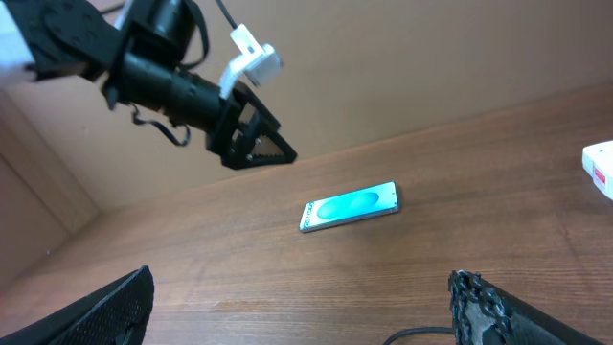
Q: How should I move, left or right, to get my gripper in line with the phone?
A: Right
